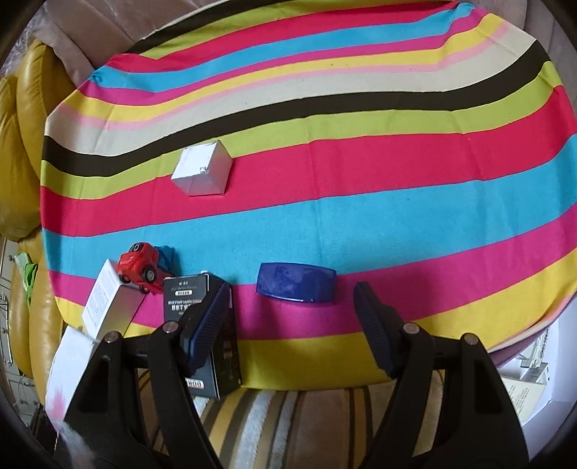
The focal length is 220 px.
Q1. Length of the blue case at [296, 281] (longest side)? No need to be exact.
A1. 5 cm

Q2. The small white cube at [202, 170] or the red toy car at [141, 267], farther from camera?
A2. the small white cube

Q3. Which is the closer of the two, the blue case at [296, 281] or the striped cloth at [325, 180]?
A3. the blue case

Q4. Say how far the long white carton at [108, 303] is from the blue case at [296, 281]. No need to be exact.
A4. 17 cm

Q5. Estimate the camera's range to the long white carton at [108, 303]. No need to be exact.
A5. 14 cm

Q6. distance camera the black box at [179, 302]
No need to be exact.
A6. 13 cm

